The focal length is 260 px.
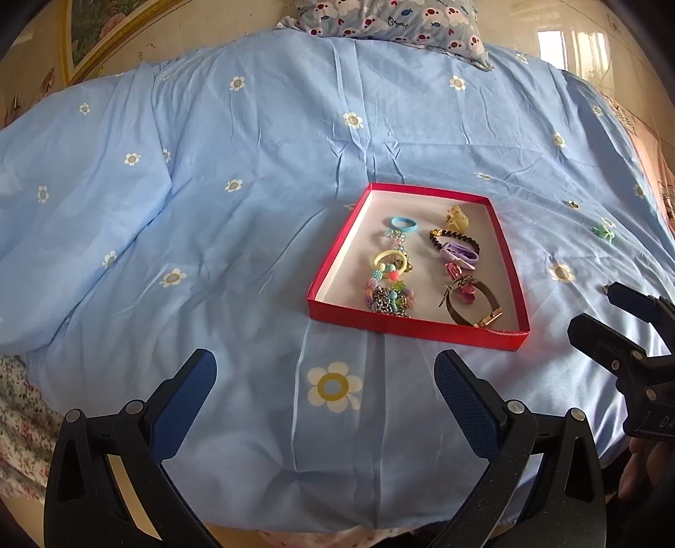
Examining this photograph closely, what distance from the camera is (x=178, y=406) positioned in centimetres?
6.9

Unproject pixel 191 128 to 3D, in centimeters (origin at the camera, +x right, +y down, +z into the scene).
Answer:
(-38.0, -42.3, 57.9)

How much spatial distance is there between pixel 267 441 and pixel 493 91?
85.6 cm

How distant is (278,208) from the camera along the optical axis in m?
0.472

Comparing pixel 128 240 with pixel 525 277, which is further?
pixel 128 240

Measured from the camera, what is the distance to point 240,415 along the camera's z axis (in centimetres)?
19.9

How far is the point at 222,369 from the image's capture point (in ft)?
0.779

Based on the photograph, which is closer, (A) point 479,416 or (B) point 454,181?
(A) point 479,416

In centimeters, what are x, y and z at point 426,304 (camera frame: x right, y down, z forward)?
(10.2, 2.7, 24.8)

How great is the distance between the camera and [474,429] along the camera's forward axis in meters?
0.066

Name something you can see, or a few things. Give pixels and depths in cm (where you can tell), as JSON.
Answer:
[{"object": "green clip", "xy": [604, 231]}, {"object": "blue hair tie", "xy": [402, 223]}, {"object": "silver chain", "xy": [386, 302]}, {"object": "red tray", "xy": [416, 331], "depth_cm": 21.3}, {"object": "gold watch", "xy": [472, 312], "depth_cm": 22.9}]

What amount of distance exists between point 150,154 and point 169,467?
773mm

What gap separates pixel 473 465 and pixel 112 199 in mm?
791

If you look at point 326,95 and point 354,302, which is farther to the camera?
point 326,95

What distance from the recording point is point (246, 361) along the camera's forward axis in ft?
0.780

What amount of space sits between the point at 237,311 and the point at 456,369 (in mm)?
245

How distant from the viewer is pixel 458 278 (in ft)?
0.775

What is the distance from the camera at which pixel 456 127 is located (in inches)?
20.02
